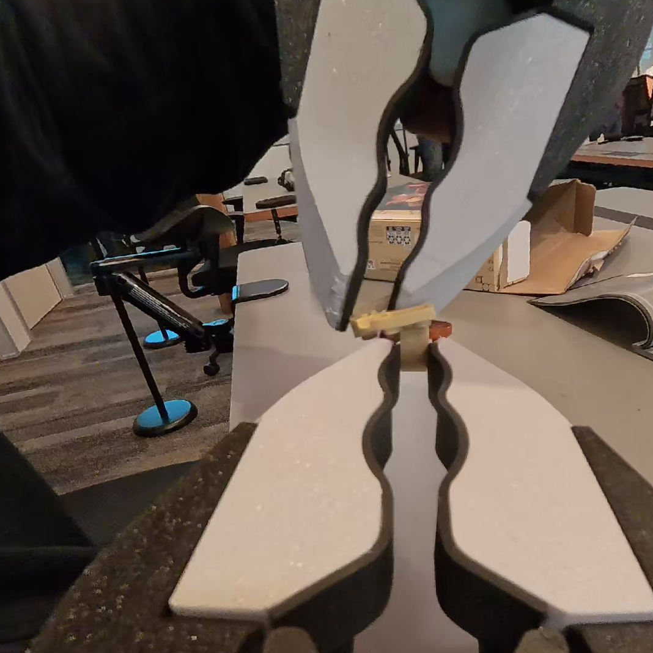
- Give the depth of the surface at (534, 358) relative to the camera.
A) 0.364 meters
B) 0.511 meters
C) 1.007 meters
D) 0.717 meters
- A)
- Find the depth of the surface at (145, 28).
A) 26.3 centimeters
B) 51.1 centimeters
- A)
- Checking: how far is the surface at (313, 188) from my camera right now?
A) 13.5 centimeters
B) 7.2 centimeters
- A)
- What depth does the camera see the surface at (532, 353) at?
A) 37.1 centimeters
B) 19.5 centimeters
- A)
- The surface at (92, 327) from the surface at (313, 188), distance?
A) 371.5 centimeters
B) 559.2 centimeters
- A)
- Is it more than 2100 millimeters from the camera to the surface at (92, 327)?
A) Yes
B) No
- A)
